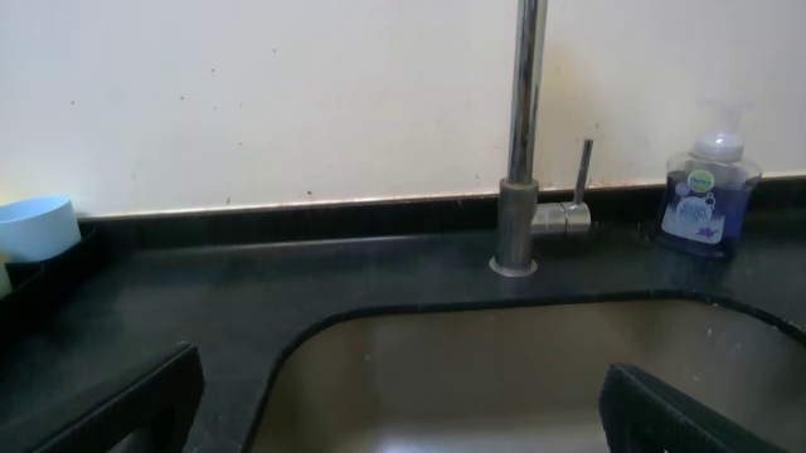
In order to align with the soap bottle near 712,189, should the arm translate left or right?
Right.
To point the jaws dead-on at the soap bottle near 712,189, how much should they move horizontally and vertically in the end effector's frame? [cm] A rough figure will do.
Right 30 centimetres, down 8 centimetres.
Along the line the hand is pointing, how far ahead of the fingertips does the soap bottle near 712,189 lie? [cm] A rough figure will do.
31 centimetres.
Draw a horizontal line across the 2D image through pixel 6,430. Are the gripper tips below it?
No.
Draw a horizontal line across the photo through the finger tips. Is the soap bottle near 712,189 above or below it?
Above.
